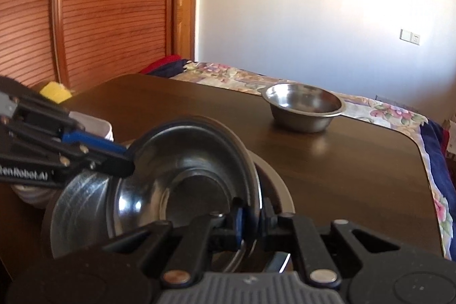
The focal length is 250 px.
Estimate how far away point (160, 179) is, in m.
0.167
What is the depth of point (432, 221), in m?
0.217
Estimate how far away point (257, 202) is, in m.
0.121
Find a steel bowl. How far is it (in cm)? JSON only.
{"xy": [301, 99], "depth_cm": 39.8}
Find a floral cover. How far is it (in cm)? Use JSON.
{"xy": [217, 75], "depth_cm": 135.2}
